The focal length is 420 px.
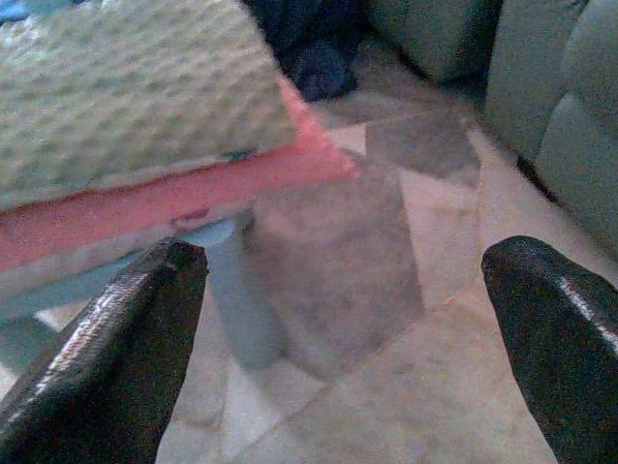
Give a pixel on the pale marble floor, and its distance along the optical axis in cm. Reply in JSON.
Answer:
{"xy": [416, 396], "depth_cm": 59.8}

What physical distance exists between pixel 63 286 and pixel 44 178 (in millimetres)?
109

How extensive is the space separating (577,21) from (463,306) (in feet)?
1.448

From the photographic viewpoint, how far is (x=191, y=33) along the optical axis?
0.384 m

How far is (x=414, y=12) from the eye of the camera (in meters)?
0.882

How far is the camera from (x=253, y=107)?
34.2 centimetres

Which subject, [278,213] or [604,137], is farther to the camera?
[278,213]

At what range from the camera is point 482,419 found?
57.8 centimetres

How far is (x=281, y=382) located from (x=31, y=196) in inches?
16.92

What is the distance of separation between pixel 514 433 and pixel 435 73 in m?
0.712

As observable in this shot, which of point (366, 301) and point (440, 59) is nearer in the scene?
point (366, 301)

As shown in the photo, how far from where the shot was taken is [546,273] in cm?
7.7

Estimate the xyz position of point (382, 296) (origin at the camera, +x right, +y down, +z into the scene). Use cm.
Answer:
(12.3, 10.7, 69.9)

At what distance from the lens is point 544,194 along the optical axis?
805 mm

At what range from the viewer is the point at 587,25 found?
0.512m

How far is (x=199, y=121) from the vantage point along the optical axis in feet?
1.080

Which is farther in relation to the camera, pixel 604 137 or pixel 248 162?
pixel 604 137

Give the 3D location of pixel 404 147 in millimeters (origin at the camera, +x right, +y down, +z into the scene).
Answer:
(203, -180, 891)
